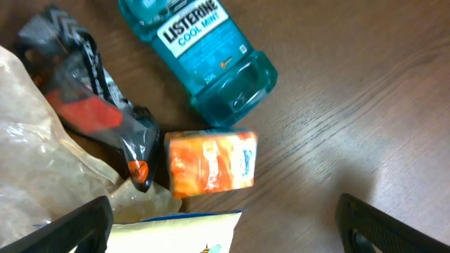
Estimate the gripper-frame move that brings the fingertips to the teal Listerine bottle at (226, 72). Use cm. 0.1 right, then 3.0 up, then 11.5 forward
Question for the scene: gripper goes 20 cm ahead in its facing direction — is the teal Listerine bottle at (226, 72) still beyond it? nope
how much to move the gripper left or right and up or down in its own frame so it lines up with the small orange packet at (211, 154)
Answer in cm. 1.1 left, then 3.3 down
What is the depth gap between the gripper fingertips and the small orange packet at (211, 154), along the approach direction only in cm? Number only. 9.1
